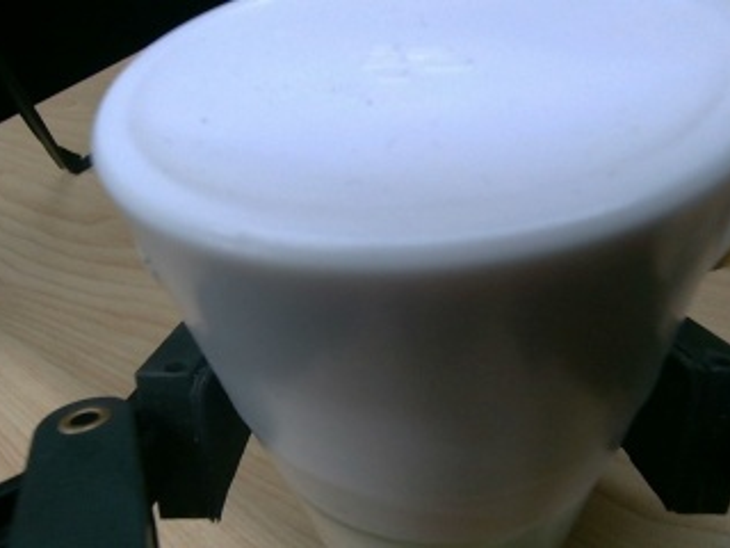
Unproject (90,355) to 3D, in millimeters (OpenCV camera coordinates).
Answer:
(-97, 29, 176)

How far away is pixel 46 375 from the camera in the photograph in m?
0.17

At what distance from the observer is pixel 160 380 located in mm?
69

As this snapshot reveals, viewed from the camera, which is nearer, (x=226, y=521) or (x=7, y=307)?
(x=226, y=521)

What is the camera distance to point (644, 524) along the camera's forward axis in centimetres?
11.3

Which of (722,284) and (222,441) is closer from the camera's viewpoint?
(222,441)

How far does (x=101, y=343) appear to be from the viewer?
18.0 cm

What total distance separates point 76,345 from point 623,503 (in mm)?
181

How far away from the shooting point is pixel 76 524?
0.05m

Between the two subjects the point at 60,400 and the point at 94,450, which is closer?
the point at 94,450

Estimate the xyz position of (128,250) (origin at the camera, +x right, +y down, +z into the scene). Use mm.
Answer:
(-103, -10, 218)

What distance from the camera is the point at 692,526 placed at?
9.8cm

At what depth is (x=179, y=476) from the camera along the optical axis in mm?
71

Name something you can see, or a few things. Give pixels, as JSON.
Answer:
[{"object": "white-lidded container", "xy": [432, 263]}]

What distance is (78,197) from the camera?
0.26 m

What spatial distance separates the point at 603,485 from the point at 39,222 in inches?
10.39

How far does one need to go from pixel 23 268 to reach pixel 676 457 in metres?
0.25

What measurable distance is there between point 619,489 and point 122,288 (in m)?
0.18
